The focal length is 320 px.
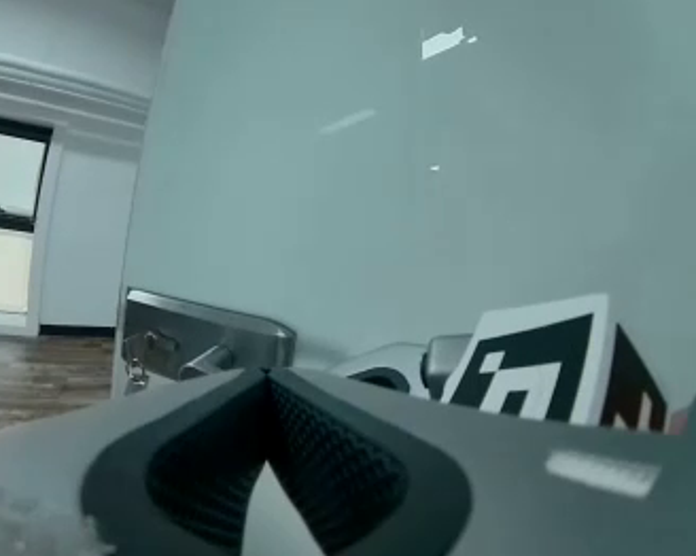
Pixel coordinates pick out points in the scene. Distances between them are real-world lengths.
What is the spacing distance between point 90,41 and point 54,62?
37.4 cm

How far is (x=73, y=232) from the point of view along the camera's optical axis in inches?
78.49

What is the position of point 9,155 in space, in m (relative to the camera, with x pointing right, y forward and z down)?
(-2.855, 1.611, -0.918)

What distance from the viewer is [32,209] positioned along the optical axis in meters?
1.875

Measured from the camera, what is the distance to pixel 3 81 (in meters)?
1.205

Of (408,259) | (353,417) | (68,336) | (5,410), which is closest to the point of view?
(353,417)

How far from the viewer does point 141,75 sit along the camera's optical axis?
1.976 m

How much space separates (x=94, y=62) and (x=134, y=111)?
601 mm

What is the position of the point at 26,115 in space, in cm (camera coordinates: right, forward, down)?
(-255.8, 150.5, -122.3)

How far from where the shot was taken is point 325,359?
0.785 feet

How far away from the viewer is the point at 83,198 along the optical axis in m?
1.995

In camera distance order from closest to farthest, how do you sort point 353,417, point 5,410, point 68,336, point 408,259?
point 353,417 < point 408,259 < point 5,410 < point 68,336

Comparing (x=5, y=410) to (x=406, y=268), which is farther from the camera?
(x=5, y=410)

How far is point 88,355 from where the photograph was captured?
1.959 m

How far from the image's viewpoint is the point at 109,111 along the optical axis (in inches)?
74.36

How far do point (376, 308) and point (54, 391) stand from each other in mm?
2210

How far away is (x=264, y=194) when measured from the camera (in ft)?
0.785

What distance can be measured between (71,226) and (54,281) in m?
0.503

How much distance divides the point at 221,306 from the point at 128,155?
110.34 inches

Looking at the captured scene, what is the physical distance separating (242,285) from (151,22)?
3.234 metres

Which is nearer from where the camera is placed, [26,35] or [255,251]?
[255,251]

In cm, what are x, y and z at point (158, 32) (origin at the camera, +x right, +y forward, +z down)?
(-161.2, 196.6, -218.8)
